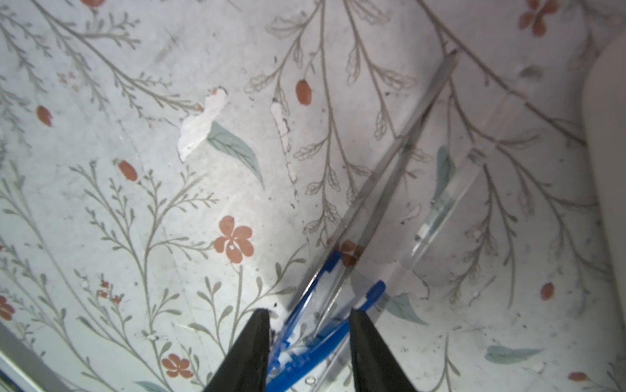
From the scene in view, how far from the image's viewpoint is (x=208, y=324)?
11.7 cm

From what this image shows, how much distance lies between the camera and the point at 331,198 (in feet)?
0.32

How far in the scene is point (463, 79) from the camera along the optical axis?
83mm

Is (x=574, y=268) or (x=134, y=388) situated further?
(x=134, y=388)

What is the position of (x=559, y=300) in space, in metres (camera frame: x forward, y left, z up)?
(0.106, -0.107, -0.042)

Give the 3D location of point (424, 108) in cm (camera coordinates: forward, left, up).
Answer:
(8.6, -4.1, 3.0)

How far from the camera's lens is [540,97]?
8.4 centimetres

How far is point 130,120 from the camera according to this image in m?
0.09

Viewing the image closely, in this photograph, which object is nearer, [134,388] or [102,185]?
[102,185]

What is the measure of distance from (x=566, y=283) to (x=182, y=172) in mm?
167

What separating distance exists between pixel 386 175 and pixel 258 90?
57 millimetres

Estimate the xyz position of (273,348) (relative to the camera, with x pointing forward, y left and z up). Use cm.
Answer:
(11.7, 1.9, -6.9)

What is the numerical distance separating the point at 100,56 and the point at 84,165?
41 mm

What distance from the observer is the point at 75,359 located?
0.13m

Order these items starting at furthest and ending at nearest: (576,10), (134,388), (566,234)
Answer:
(134,388) → (566,234) → (576,10)

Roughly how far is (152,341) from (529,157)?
0.18 metres

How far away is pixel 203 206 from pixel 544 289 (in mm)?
149

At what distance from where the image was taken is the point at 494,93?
0.275 feet

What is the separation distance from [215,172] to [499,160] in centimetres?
11.0

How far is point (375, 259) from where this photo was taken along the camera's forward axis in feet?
0.34

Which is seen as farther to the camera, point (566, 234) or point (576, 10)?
point (566, 234)

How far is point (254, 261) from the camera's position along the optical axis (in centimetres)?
10.6

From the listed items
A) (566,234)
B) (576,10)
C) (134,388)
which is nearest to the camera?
(576,10)
